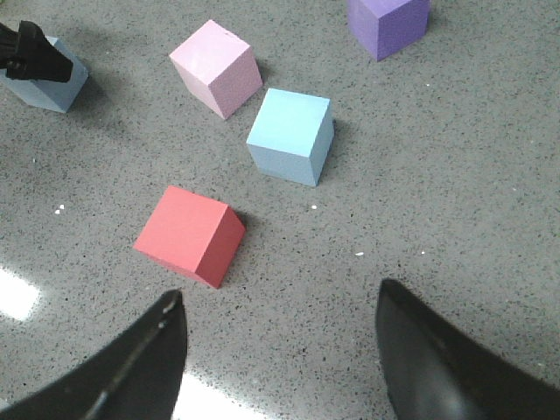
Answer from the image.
Range to the spot at pixel 343,346?
a: 67 centimeters
b: 19 centimeters
c: 35 centimeters
c: 35 centimeters
How far from the camera would you say the spot at pixel 553,245 is?
a: 17 centimeters
b: 36 centimeters
c: 8 centimeters
b: 36 centimeters
I'd like the distance from the camera to the spot at pixel 130,103.
a: 50 centimeters
b: 72 centimeters
a: 50 centimeters
Report the depth value at the spot at pixel 63,172.
a: 48 centimeters
b: 17 centimeters
c: 34 centimeters
d: 24 centimeters
a: 48 centimeters
Tell me if the spot at pixel 543,303 is beyond 20 centimeters from the camera.
a: Yes
b: No
a: Yes
Work out how far the spot at pixel 544,147 is from the camera's viewpoint.
a: 64 centimeters
b: 104 centimeters
c: 39 centimeters
d: 24 centimeters
c: 39 centimeters
Looking at this photo, what's the depth of the spot at pixel 540,129?
a: 40 centimeters
b: 27 centimeters
a: 40 centimeters
Estimate the true distance between the spot at pixel 130,103 and the spot at pixel 543,303.
a: 21 centimeters
b: 45 centimeters
b: 45 centimeters
